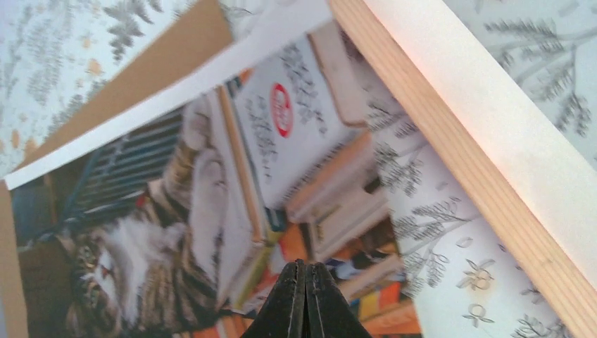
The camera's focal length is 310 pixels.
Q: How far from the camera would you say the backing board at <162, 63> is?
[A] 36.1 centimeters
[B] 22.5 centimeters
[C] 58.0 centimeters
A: B
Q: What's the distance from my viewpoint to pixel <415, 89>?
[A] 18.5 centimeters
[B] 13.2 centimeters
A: B
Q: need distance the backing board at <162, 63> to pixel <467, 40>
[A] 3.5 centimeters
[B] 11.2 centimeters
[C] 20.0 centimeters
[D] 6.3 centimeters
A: C
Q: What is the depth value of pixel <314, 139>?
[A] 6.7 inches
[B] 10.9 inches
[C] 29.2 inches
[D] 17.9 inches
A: A
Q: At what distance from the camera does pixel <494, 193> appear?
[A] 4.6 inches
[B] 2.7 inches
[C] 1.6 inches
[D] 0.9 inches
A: A
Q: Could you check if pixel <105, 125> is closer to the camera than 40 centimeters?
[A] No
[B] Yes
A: B
